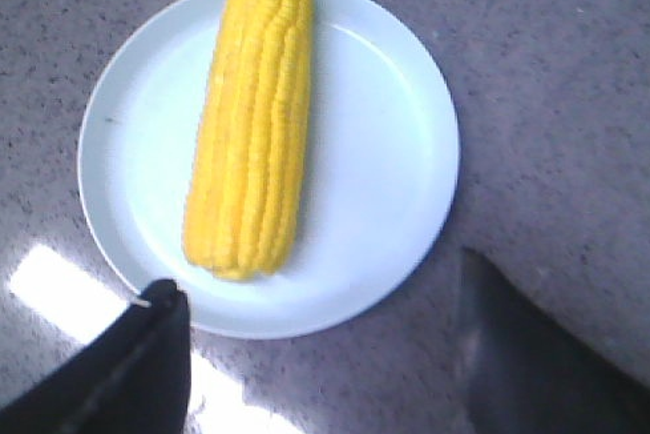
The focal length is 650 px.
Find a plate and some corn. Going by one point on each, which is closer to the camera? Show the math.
Plate: at (384, 132), depth ≈ 33.5 cm
Corn: at (242, 205), depth ≈ 28.5 cm
Compare the depths: 28.5 < 33.5
Closer to the camera: corn
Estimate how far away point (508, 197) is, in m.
0.328
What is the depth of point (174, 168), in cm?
33.3
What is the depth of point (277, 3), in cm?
30.5
